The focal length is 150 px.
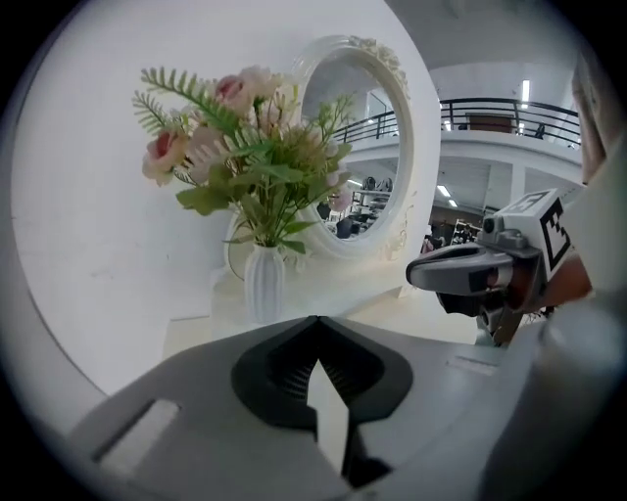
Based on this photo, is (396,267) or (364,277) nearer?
(364,277)

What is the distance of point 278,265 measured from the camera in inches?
7.79

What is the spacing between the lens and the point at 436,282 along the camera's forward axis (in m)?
0.11

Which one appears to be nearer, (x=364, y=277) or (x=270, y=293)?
(x=270, y=293)

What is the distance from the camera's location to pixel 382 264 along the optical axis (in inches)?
21.74

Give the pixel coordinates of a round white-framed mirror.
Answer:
(359, 166)

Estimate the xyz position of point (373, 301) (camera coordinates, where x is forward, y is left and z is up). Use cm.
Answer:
(46.8, -19.7, -17.8)

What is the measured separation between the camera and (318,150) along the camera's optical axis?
0.14 metres

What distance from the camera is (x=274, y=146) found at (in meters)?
0.11

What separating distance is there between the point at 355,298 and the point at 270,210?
265 mm

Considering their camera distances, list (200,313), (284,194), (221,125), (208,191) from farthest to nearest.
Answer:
(200,313)
(284,194)
(208,191)
(221,125)

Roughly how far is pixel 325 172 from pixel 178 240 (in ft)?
0.94

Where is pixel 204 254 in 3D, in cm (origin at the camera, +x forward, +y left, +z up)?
(25.3, 22.2, -1.1)

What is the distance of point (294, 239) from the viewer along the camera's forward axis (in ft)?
1.02

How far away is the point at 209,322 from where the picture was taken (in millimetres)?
278

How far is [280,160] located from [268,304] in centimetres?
18.6

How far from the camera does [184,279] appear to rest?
0.24 meters

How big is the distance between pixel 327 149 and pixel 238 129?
0.336ft
